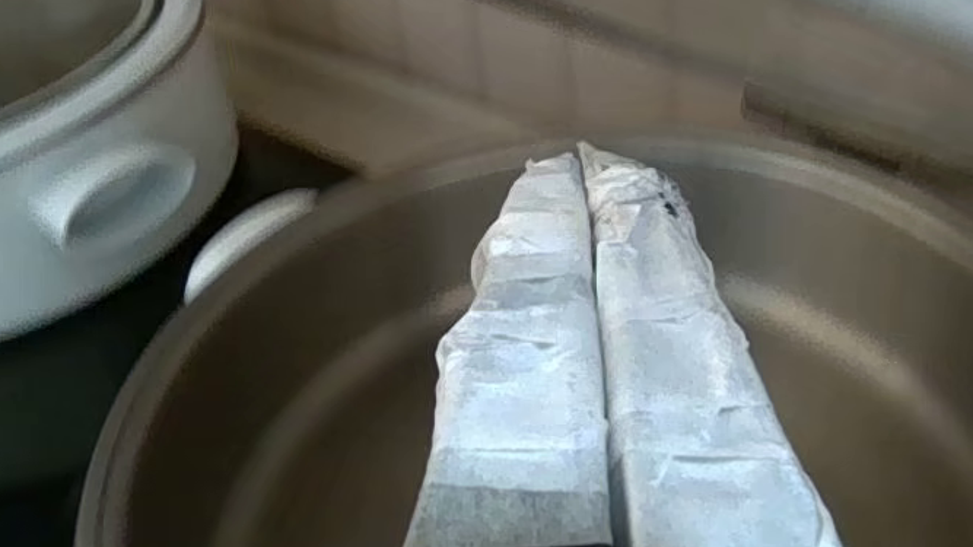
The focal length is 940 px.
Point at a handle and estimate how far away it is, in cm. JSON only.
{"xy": [107, 202], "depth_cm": 49.7}
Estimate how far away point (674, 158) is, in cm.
42.7
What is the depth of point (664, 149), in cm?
42.8
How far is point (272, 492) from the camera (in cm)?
38.1
